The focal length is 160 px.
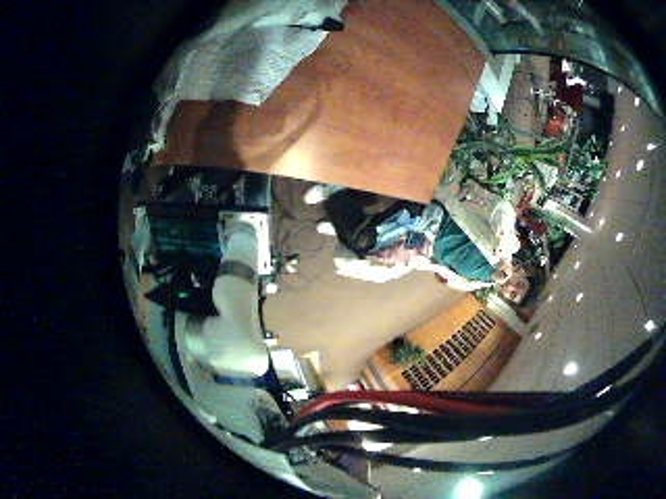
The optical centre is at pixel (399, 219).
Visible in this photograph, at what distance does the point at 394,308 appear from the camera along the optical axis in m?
2.717

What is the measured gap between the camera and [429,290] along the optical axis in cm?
322.8

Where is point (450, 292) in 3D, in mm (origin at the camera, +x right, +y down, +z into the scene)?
(1493, 2118, 4197)

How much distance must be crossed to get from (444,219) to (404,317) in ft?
10.694

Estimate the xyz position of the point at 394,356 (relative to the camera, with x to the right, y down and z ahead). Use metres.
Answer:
(-0.136, 3.630, 3.296)

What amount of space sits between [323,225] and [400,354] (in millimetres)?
4256

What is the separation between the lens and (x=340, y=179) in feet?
1.086

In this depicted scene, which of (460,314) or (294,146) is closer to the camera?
(294,146)

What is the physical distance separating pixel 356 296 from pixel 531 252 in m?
6.052

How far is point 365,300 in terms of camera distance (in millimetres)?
2051

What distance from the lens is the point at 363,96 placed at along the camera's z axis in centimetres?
26.6

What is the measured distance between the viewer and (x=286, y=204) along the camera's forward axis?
0.915 m

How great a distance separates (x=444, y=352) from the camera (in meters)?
3.554

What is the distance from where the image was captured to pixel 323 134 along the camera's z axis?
265 millimetres

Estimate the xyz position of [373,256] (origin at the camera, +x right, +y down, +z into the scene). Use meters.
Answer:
(-0.111, 0.158, 0.651)

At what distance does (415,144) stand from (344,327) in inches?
108.45

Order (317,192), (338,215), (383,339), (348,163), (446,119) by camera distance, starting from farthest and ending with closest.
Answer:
(383,339)
(317,192)
(338,215)
(446,119)
(348,163)

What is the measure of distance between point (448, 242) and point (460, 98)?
2.392ft

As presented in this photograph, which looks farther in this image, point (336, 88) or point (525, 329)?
point (525, 329)

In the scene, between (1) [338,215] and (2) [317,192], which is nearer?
(1) [338,215]

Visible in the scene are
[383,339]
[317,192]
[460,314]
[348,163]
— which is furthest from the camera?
[460,314]

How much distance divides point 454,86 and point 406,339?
5200mm

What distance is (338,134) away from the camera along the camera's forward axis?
0.921 feet
